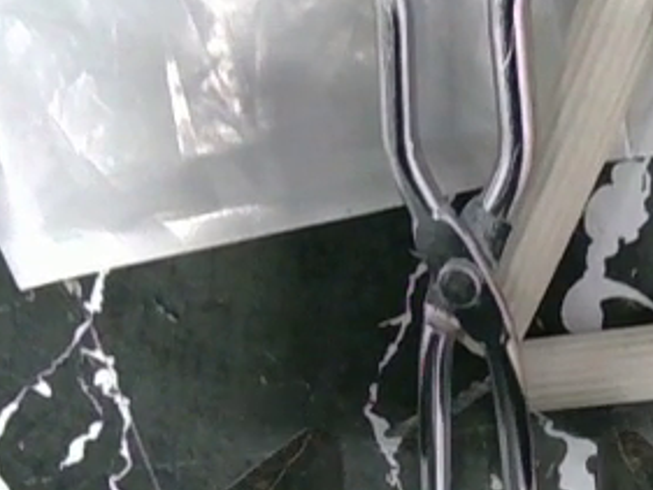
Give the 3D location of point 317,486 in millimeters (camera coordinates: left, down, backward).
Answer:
(1, 32, -134)

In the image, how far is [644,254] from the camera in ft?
0.45

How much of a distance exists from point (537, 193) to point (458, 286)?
0.058ft

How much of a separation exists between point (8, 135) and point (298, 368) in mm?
51

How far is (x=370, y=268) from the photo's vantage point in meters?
0.15

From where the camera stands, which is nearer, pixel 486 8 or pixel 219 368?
pixel 486 8

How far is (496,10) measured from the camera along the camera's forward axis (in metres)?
0.12

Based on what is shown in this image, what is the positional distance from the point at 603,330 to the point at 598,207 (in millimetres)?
18

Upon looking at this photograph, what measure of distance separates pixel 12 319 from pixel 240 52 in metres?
0.06

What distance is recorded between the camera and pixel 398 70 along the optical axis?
128mm

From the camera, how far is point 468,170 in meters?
0.13

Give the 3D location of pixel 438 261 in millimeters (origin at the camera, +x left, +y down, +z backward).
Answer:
(-15, 2, -137)

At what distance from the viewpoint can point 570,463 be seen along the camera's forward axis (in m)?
0.15

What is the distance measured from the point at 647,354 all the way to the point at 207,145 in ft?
0.22

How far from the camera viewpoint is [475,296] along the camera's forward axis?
0.14 meters

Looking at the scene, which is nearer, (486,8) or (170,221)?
(486,8)

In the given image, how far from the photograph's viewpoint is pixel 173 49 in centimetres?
13.5

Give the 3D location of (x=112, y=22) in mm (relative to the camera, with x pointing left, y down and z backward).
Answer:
(26, -27, -135)

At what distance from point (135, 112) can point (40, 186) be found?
1.8 centimetres

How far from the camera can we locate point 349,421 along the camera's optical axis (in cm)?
15.8
